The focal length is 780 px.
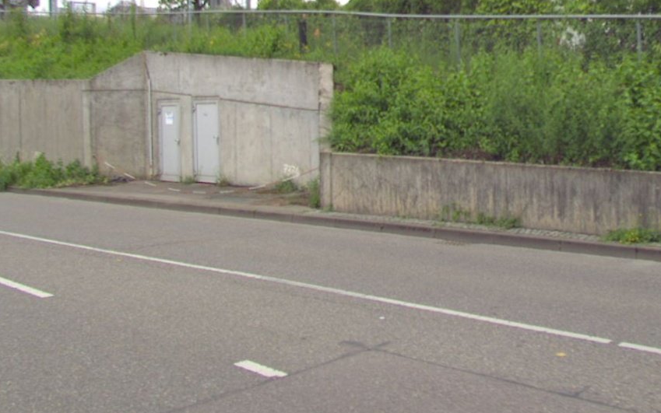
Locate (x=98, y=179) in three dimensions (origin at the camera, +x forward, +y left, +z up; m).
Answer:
(20.46, 5.77, 0.71)

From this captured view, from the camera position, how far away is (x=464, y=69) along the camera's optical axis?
538 inches

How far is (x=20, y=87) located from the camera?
23.8 metres

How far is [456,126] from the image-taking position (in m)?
12.1

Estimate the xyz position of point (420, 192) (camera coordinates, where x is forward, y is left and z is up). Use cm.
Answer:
(1178, -138, 21)

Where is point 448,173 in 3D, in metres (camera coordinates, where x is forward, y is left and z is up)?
(11.34, -1.75, 0.46)

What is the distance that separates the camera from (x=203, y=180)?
18868mm

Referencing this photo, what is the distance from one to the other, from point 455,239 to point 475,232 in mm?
335

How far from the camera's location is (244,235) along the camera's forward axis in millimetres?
10713

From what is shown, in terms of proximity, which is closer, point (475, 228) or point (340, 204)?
point (475, 228)

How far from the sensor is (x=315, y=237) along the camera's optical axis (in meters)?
10.7

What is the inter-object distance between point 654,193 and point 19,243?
7.98 metres

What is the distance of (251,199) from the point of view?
580 inches

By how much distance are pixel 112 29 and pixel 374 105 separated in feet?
46.7

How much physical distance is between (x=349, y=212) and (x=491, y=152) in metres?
2.49

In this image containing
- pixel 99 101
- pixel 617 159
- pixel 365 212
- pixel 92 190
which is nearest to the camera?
pixel 617 159

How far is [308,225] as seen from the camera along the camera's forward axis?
11932 mm

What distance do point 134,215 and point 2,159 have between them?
972 cm

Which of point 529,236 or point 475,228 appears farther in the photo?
point 475,228

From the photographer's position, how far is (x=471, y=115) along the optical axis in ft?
39.8

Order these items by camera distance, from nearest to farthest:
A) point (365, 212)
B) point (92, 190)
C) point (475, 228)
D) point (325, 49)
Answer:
point (475, 228) < point (365, 212) < point (325, 49) < point (92, 190)

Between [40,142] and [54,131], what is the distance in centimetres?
107

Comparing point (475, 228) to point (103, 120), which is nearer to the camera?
point (475, 228)
